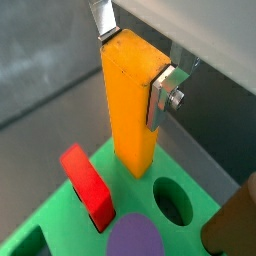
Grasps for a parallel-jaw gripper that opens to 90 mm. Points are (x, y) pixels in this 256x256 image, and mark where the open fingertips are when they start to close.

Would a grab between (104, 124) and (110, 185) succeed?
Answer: No

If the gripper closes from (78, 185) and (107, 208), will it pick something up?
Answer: No

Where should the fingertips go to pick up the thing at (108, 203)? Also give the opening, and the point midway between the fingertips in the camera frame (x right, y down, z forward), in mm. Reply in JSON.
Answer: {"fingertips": [[72, 209], [104, 175]], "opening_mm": 48, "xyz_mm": [-44, 58, 189]}

